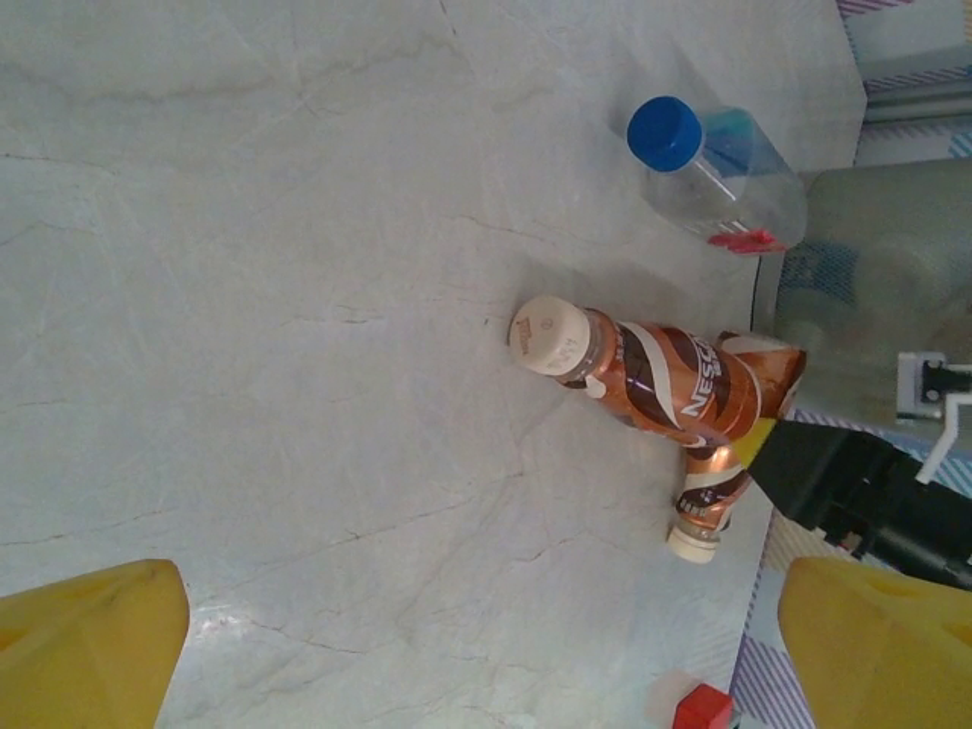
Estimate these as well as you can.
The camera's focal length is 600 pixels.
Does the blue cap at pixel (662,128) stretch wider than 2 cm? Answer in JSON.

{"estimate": true}

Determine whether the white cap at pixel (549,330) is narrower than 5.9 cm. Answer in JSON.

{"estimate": true}

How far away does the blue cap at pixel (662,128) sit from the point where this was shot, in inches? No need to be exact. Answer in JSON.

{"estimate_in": 11}

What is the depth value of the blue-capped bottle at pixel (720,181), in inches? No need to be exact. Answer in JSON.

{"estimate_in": 12}

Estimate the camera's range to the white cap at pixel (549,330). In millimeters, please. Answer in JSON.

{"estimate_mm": 245}

